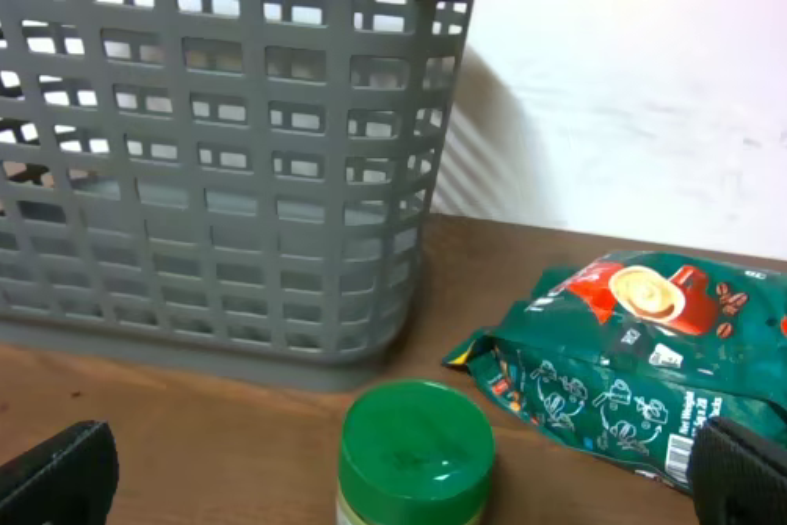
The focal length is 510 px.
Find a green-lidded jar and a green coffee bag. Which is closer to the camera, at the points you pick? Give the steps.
Green-lidded jar: pixel (416, 469), depth ≈ 19.9 cm
Green coffee bag: pixel (660, 369), depth ≈ 28.2 cm
Compare the depths: 19.9 < 28.2
Answer: green-lidded jar
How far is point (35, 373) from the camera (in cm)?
33.5
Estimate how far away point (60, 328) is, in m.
0.327
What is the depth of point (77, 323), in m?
0.316
